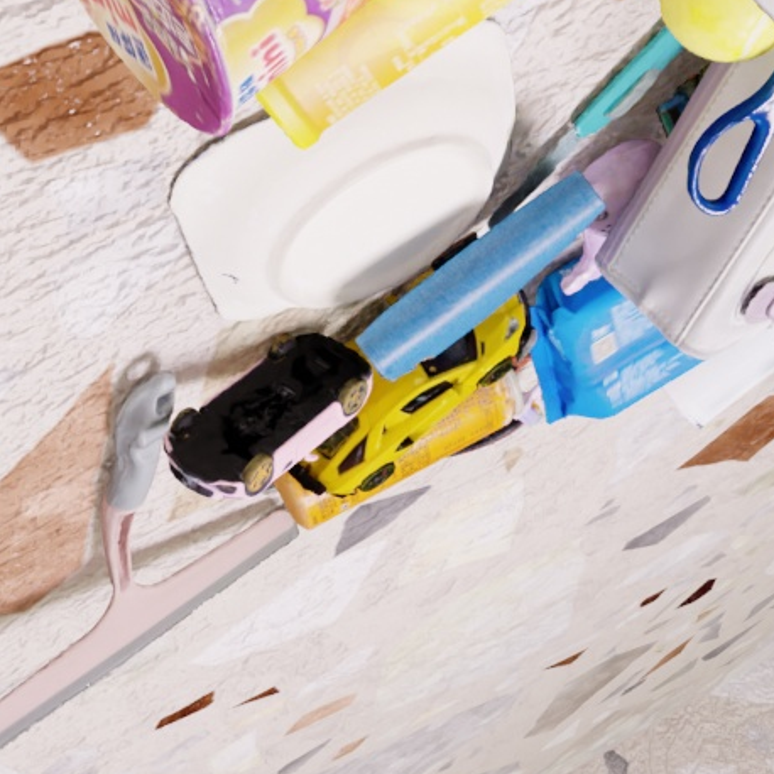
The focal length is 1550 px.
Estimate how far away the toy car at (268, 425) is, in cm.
76.2
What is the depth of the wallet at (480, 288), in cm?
75.1
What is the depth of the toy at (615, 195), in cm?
84.0
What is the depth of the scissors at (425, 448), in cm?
99.1
